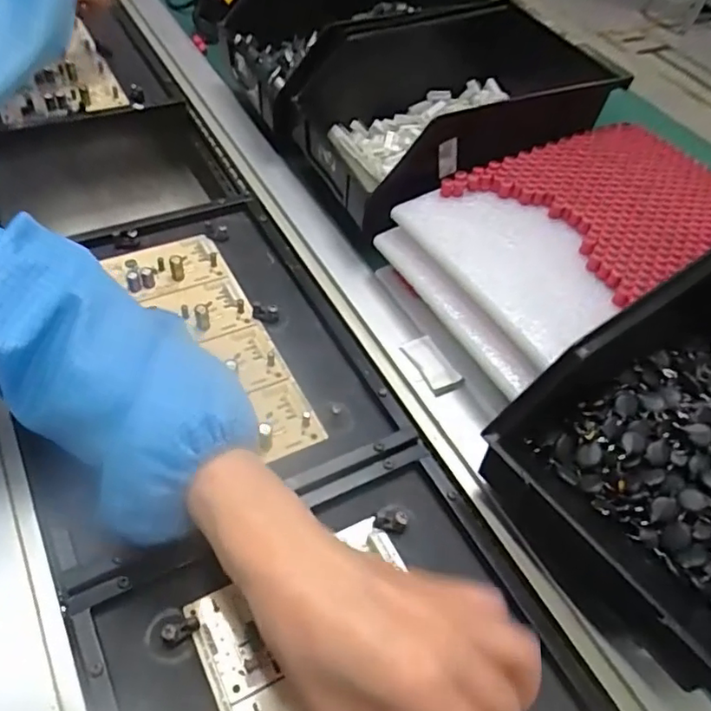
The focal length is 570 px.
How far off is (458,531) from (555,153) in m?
0.308

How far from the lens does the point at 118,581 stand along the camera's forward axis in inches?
11.57

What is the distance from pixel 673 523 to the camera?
32.3 centimetres

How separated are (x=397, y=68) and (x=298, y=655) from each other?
49.1 cm

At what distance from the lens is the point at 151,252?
0.455 metres

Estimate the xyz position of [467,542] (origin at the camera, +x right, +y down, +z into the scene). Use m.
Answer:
(0.068, 0.115, 0.350)

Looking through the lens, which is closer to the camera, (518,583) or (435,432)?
(518,583)

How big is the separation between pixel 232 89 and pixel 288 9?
105 mm

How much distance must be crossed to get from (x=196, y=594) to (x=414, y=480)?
150 millimetres

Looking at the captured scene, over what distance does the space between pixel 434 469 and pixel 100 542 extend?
206mm

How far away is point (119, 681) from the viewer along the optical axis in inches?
10.69

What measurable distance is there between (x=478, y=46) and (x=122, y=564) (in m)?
0.542

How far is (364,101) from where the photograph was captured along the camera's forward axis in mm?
533

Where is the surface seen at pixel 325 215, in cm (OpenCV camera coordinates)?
(-2.7, -12.1, 50.0)

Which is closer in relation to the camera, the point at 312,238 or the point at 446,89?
the point at 312,238

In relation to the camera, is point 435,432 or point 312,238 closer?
point 435,432

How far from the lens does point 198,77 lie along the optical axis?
2.031 ft

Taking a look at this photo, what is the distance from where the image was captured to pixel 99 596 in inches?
11.40

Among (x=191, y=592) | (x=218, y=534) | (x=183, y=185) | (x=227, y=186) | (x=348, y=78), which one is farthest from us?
(x=183, y=185)

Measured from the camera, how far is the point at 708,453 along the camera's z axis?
34.1cm

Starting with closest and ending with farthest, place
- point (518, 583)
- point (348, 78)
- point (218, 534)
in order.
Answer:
1. point (218, 534)
2. point (518, 583)
3. point (348, 78)

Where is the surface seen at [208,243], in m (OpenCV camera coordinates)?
(-0.124, -0.094, 0.472)

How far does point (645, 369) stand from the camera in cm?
36.9
